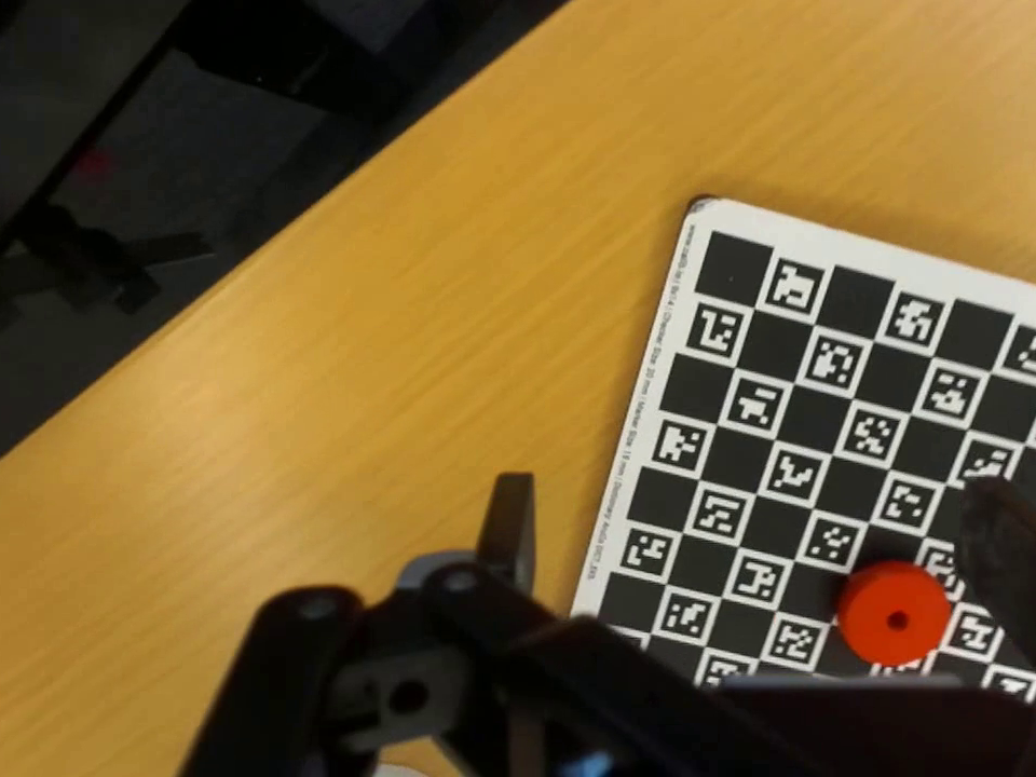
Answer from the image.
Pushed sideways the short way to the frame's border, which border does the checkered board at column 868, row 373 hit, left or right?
right
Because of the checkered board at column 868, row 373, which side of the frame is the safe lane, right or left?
left
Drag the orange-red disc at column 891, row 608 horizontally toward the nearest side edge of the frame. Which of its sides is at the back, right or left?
left
